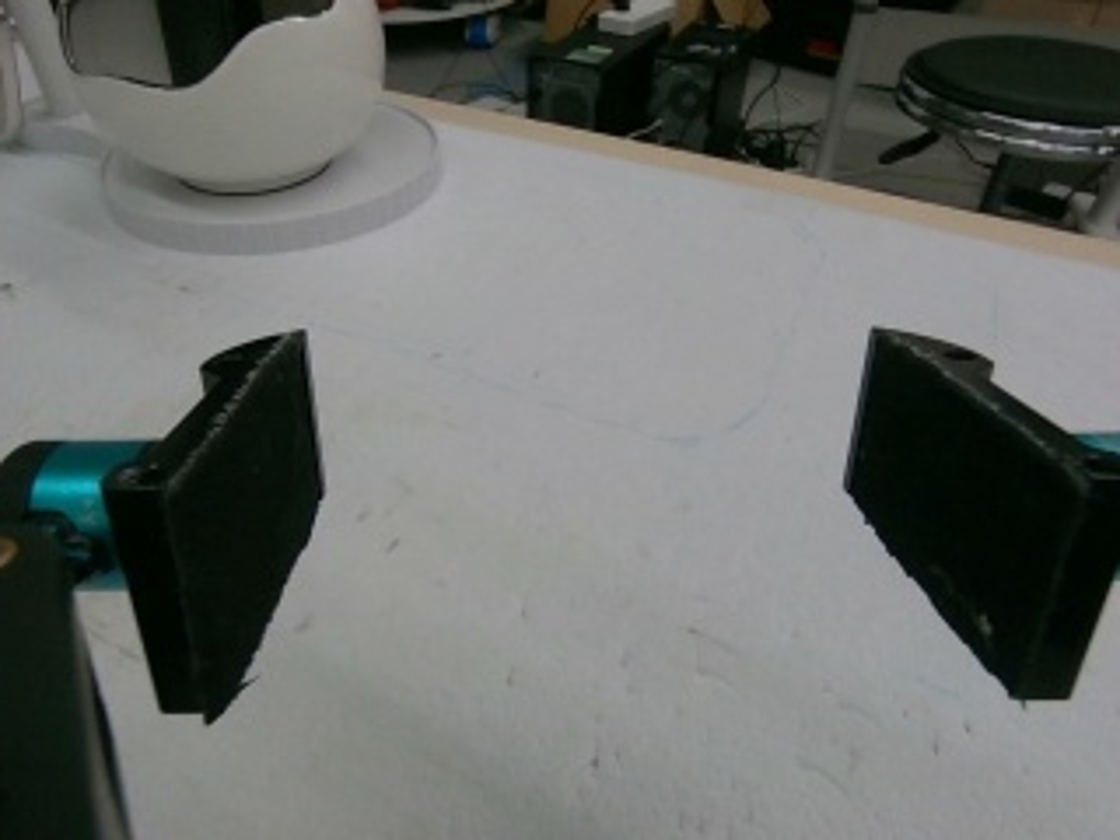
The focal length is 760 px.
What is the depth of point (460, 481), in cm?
23.3
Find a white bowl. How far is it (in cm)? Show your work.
Position in the image: (243, 131)
Opposite edges: (118, 148), (384, 72)
Apparent size = sqrt((384 - 118)**2 + (148 - 72)**2) = 277 px
True size ~ 11.9 cm
Depth = focal length * true size / apparent size = 760 * 11.9 / 277 = 32.6 cm
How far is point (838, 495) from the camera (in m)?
0.231
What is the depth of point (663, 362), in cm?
27.9
